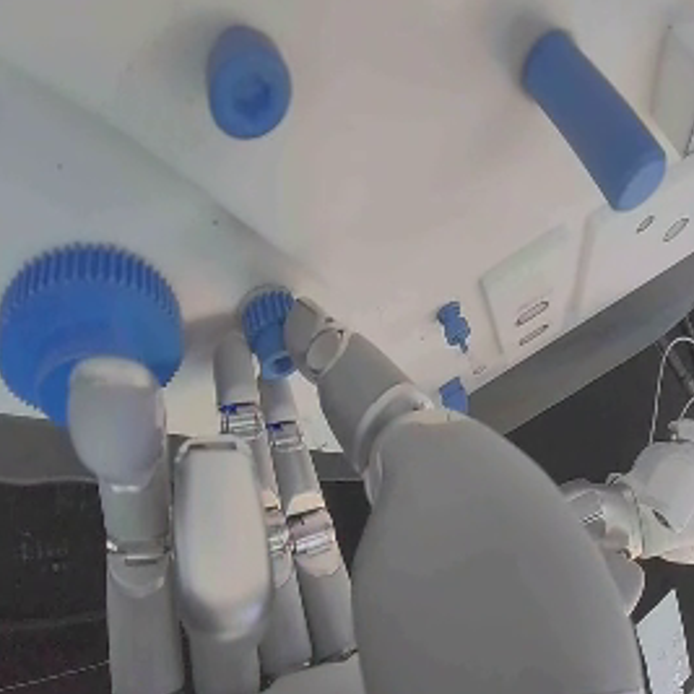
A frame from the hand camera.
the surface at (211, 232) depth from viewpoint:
10.0cm
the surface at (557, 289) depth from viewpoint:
19.7cm
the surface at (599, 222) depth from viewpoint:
15.4cm
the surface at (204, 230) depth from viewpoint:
9.8cm
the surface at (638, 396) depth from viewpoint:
58.9cm
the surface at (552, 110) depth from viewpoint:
7.2cm
